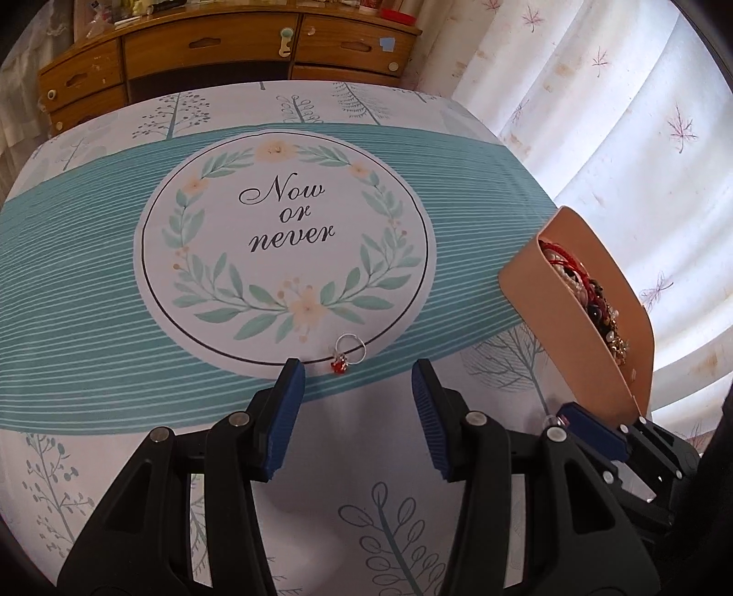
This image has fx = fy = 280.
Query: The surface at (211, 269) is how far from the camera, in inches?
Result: 5.6 in.
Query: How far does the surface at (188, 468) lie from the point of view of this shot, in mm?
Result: 62 mm.
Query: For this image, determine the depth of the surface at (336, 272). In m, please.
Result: 0.162 m.
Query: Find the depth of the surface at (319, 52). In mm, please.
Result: 577 mm.
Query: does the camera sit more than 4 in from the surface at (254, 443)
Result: Nope.
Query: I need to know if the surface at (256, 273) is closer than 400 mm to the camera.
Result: Yep.
